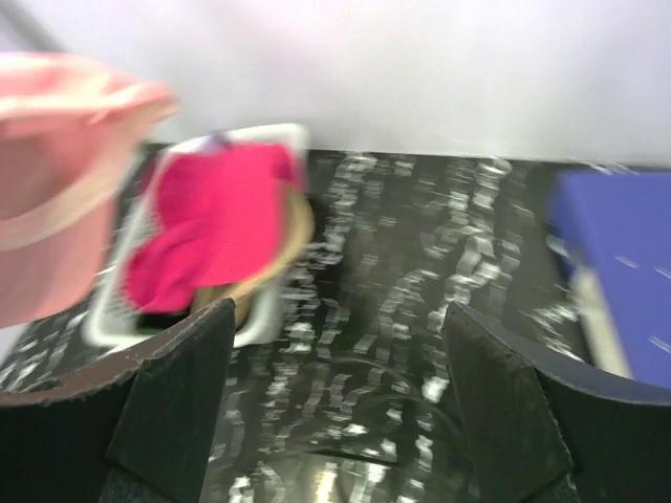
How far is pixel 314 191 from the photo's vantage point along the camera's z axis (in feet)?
2.221

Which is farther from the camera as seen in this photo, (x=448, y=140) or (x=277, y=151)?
(x=448, y=140)

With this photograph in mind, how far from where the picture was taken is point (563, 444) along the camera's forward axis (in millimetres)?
69

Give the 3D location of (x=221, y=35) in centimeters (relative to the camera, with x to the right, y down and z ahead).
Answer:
(-16.4, -30.8, 56.7)

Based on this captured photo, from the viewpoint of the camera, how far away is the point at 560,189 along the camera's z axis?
0.472m

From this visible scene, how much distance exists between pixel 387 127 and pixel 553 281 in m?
0.319

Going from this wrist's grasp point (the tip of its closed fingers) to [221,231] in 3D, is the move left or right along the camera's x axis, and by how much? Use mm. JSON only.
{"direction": "left", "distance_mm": 136}

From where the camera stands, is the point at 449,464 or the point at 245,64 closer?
the point at 449,464

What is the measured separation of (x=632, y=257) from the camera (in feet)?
1.305

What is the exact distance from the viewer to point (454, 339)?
0.439 feet

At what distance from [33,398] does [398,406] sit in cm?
44.5

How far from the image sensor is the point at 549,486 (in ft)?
0.243

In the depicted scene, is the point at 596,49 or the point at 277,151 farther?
the point at 277,151

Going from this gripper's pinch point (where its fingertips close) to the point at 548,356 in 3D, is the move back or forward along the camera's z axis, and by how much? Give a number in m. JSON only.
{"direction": "back", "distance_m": 0.058}

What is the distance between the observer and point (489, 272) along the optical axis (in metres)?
0.512

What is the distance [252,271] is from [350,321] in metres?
0.151

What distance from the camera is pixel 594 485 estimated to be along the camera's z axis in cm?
6.4

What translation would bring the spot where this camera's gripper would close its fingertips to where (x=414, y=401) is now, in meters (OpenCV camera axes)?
(0.086, 0.145, 0.313)

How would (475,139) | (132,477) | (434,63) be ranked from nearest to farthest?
(132,477) < (434,63) < (475,139)

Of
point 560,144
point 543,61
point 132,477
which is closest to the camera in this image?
point 132,477

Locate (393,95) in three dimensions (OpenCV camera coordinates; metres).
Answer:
(0.074, -0.219, 0.561)

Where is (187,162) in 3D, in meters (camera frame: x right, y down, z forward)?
(-0.195, -0.119, 0.524)

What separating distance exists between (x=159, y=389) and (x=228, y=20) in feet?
1.888

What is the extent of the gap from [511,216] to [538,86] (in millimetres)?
160

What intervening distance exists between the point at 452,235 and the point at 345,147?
0.254 metres

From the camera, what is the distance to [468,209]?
568 millimetres

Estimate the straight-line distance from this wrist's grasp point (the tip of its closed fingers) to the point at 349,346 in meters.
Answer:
0.384
